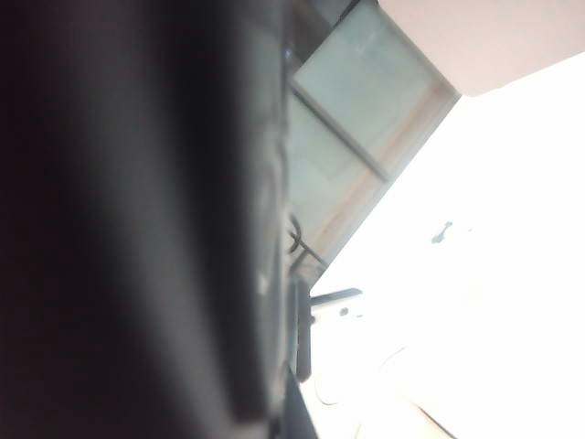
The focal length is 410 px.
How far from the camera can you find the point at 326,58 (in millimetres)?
2647

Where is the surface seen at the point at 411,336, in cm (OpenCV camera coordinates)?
(15.2, 15.7, 55.6)

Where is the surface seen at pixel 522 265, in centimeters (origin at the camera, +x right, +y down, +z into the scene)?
(26.3, 5.6, 48.9)

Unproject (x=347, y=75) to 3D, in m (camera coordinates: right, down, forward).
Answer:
(0.322, -0.918, 2.680)

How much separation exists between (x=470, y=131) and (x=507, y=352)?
0.576 meters

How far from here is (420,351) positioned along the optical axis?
20.59 inches

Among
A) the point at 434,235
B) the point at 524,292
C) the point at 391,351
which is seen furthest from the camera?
the point at 434,235

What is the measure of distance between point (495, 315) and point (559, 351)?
0.091 metres

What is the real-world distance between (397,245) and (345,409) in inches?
12.59

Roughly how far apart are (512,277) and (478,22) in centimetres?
52.6

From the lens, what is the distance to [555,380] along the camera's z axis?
1.190ft

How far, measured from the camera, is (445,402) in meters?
0.438

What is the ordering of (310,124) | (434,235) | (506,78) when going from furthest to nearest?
1. (310,124)
2. (506,78)
3. (434,235)

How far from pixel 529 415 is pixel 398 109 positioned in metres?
2.611

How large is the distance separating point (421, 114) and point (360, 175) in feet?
1.922

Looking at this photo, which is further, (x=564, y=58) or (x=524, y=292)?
(x=564, y=58)

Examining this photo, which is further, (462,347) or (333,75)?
(333,75)

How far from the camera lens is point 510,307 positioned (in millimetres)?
460

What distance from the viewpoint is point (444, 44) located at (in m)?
0.864

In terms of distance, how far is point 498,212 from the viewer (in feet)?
1.967

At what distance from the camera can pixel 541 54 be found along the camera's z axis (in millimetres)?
760

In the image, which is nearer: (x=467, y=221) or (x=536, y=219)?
(x=536, y=219)

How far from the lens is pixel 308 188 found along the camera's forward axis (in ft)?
8.808
